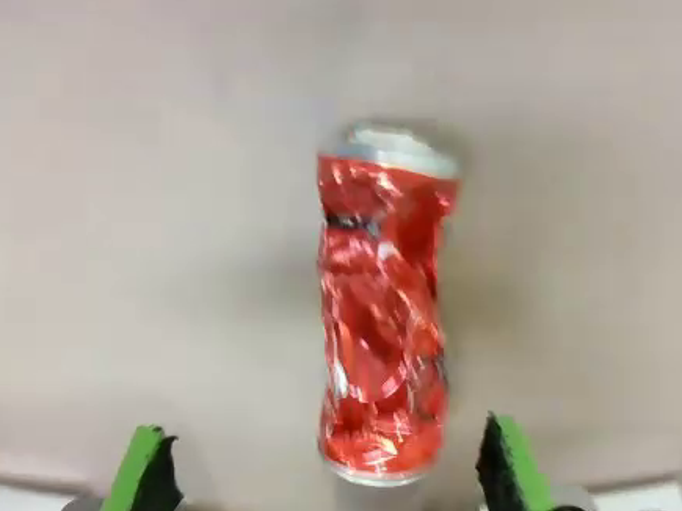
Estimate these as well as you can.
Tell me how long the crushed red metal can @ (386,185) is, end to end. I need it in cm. 13 cm
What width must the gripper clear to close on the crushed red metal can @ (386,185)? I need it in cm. 4 cm
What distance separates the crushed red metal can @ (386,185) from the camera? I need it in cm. 18 cm
